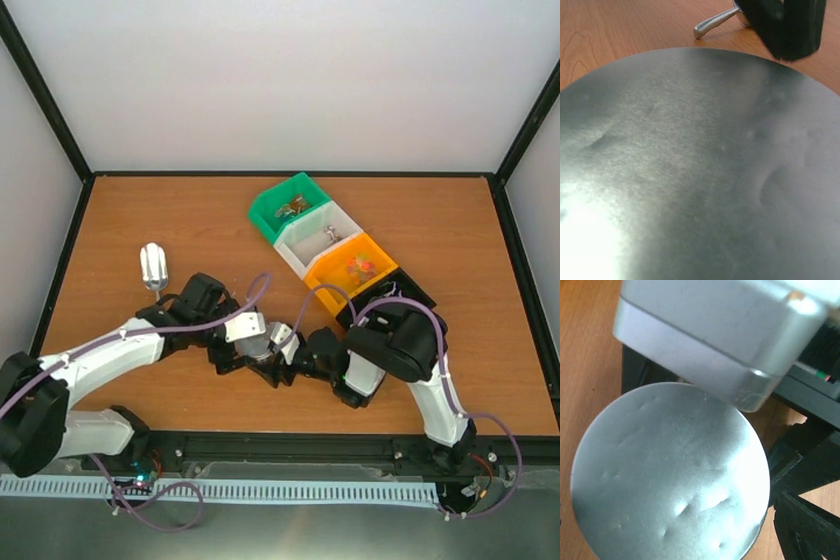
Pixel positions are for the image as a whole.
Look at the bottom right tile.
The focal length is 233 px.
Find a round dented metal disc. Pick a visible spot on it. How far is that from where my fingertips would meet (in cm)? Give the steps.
Where the fingertips would meet: pixel (667, 507), depth ≈ 9.5 cm
Round dented metal disc: pixel (668, 475), depth ≈ 9.5 cm
Forward = object depth − fingertip depth = 9.5 − 9.5 = 0.0 cm
Right of the fingertips ≈ 0.0 cm
Down from the fingertips ≈ -1.3 cm
Total distance = √(forward² + right² + down²) = √(0.0² + 0.0² + (-1.3)²) = 1.3 cm
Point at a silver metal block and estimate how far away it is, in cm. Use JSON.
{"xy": [715, 333], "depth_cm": 4.7}
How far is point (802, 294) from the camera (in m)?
0.039
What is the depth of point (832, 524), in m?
0.065
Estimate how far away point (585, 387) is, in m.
0.181
